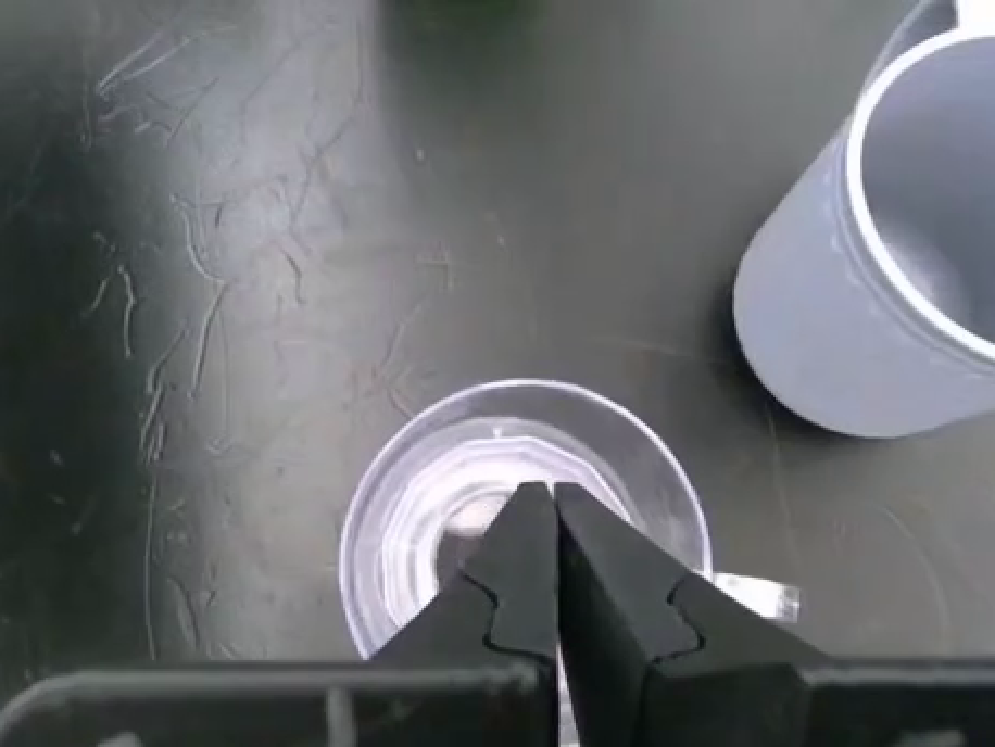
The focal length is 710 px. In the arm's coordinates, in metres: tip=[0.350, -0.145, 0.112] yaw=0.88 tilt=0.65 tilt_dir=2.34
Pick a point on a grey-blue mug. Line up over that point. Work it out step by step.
Grey-blue mug: at (963, 239)
Where the gripper would land: (492, 565)
Gap right in the image ~ 0.145 m
Gap up in the image ~ 0.096 m
Image right, in the arm's axes = (cos(yaw), sin(yaw)) = (cos(0.88), sin(0.88)) = (0.637, 0.771)
Image up, in the arm's axes = (-sin(yaw), cos(yaw)) = (-0.771, 0.637)
Move = gap right * image right + gap up * image up = 0.145 * (0.637, 0.771) + 0.096 * (-0.771, 0.637) = (0.018, 0.173) m
New position = tip + move = (0.350, -0.145) + (0.018, 0.173) = (0.368, 0.028) m
Distance to move = sqrt(0.018**2 + 0.173**2) = 0.174 m
Lined up to begin with (within 0.02 m)? 0.174 >= 0.02, so no
